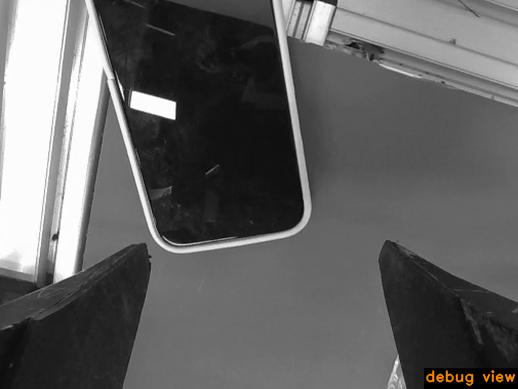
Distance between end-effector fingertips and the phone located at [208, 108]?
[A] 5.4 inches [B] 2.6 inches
B

